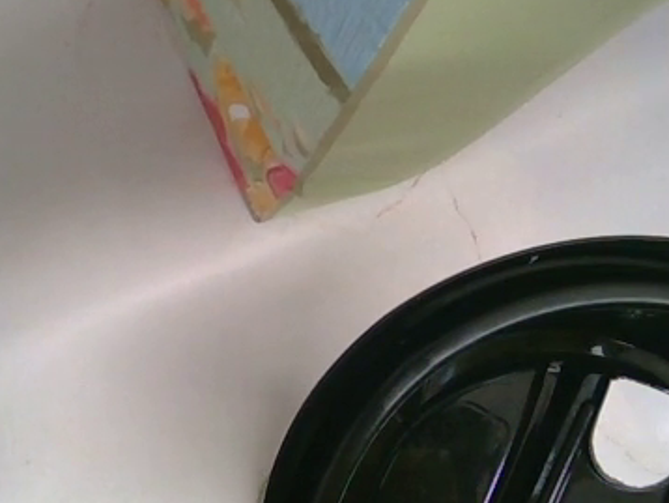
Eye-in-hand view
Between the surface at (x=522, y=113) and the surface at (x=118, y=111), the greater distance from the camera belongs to the surface at (x=522, y=113).
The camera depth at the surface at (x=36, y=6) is 291 mm.
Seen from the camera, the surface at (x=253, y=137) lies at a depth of 256 mm.
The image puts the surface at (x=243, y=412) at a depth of 287 mm.
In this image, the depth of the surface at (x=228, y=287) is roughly 294 mm.
